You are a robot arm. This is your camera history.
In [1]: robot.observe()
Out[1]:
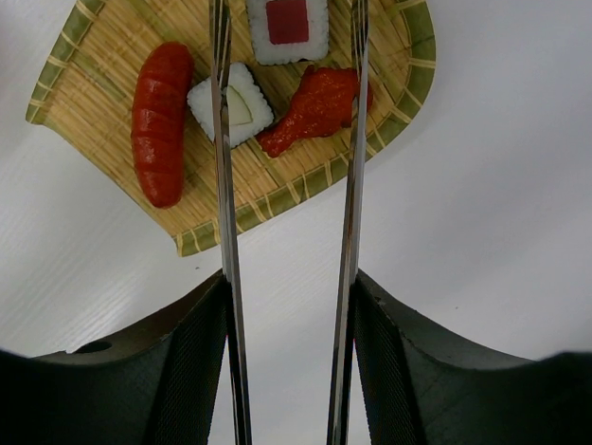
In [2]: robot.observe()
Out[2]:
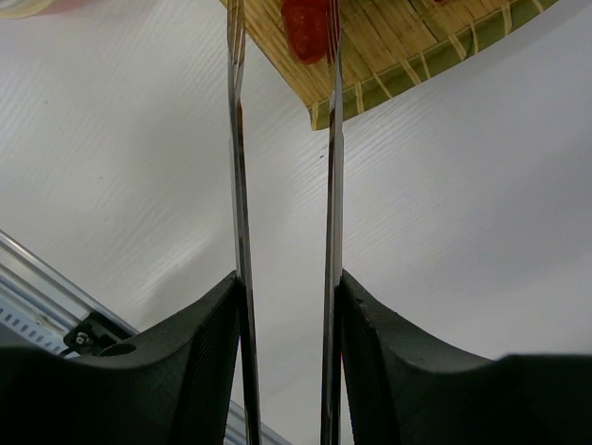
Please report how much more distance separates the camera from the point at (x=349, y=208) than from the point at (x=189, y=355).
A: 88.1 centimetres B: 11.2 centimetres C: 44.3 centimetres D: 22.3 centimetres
D
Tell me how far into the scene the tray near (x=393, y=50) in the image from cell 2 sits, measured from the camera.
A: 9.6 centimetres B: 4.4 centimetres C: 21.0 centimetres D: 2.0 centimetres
C
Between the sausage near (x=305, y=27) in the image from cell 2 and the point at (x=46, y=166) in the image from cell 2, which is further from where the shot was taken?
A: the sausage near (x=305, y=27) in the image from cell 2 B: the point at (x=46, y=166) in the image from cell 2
B
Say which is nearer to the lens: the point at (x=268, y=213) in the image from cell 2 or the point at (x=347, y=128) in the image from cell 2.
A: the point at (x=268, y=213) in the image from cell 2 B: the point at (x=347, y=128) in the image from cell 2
B
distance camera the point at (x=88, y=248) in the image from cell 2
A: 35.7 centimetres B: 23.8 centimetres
A
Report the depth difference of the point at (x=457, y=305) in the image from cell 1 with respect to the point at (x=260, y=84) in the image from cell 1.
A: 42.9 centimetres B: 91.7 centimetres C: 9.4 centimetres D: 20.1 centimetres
C
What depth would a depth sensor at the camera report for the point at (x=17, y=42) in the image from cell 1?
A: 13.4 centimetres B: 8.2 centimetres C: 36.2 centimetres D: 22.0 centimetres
D
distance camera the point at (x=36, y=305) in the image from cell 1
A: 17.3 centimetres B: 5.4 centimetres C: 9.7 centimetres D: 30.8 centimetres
D
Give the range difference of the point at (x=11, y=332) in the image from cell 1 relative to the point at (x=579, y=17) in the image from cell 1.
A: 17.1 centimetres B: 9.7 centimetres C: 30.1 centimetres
B
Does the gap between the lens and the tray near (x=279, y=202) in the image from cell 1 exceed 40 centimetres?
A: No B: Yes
A
